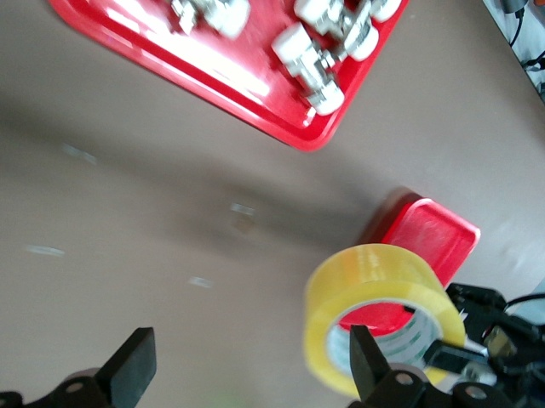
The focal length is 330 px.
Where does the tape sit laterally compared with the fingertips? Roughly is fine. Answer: right: 75 mm
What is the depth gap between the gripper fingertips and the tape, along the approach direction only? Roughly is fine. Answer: approx. 76 mm
